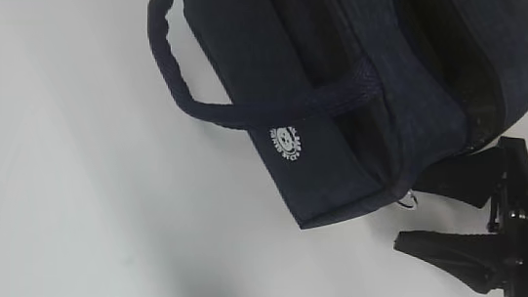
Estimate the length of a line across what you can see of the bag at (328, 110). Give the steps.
Actual span ≈ 20.0 cm
Opposite edges: (182, 110), (527, 110)
Span in the image = 527 − 182 = 345 px
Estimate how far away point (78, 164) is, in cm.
38.7
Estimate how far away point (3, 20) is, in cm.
38.8
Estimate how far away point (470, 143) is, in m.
0.270
